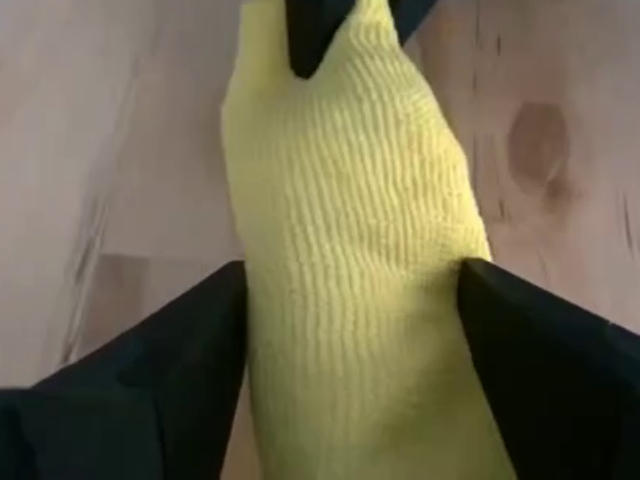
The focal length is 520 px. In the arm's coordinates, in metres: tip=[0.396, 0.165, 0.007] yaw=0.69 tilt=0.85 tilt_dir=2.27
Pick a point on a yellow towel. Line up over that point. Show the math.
Yellow towel: pixel (358, 222)
Spot straight below the gripper: (356, 281)
Error right in the image ≈ 0.000 m
Error up in the image ≈ 0.006 m
Image right, in the arm's axes = (cos(yaw), sin(yaw)) = (cos(0.69), sin(0.69)) = (0.771, 0.637)
Image up, in the arm's axes = (-sin(yaw), cos(yaw)) = (-0.637, 0.771)
Move = error right × image right + error up × image up = 0.000 × (0.771, 0.637) + 0.006 × (-0.637, 0.771) = (-0.004, 0.005) m
Goal = tip + move = (0.396, 0.165) + (-0.004, 0.005) = (0.392, 0.170) m
Length of the move = √((-0.004)² + 0.005²) = 0.006 m
Lined up to begin with (within 0.02 m)? 0.006 < 0.02, so yes
